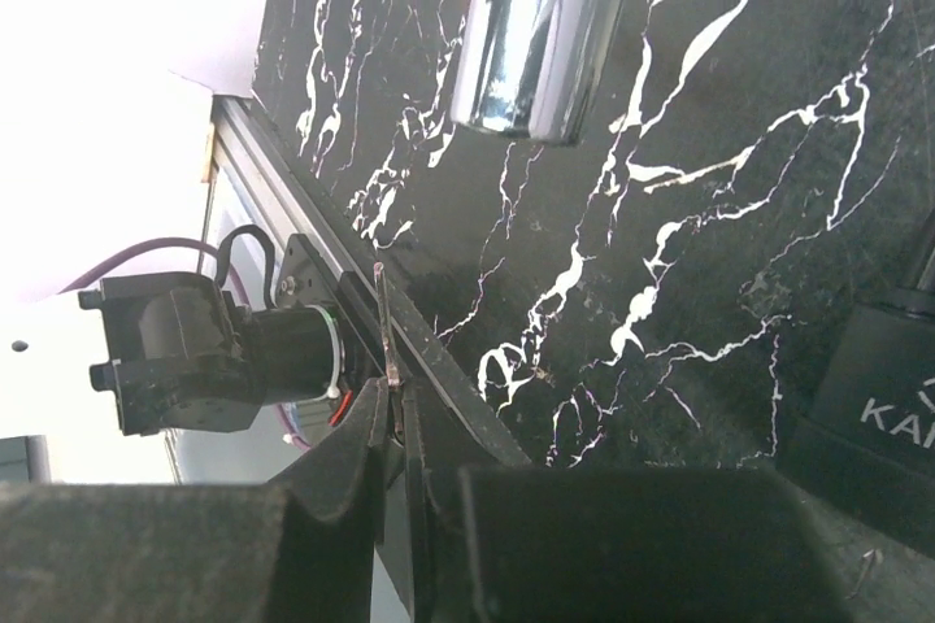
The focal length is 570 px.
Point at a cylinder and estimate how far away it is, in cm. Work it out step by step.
Position in the image: (536, 42)
Edge pixels: (462, 50), (600, 75)
Size in the image = sqrt((600 - 462)^2 + (75 - 50)^2) = 140 px
Actual size: about 2.3 cm
Depth = focal length * actual size / size in the image = 570 * 2.3 / 140 = 9.4 cm
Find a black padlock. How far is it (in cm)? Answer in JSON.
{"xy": [869, 451], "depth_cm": 12.7}
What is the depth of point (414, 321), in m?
0.317
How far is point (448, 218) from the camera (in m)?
0.287
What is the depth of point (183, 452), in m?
0.816
